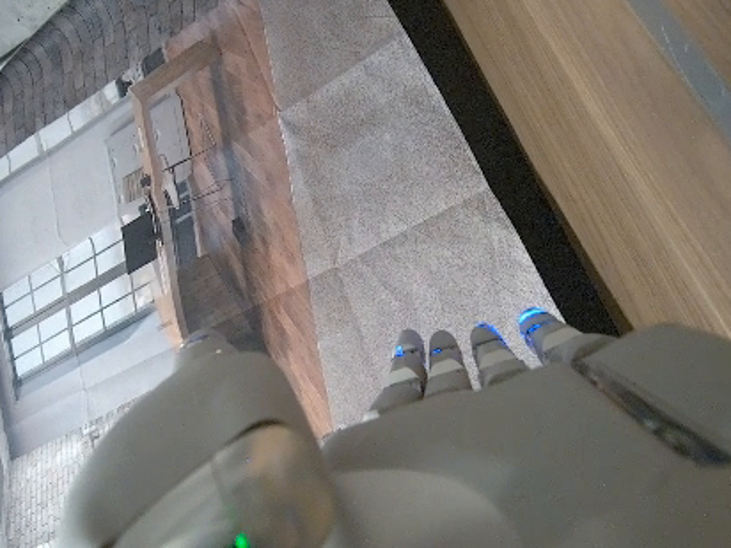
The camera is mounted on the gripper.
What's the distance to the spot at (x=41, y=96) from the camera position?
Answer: I'd say 68.9cm.
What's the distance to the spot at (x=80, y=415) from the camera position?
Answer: I'd say 51.4cm.
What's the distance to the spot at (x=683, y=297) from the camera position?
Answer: I'd say 30.9cm.
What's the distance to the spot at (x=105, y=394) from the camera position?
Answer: I'd say 51.3cm.
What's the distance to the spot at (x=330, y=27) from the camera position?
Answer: I'd say 56.0cm.
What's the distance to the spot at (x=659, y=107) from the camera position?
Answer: I'd say 26.2cm.
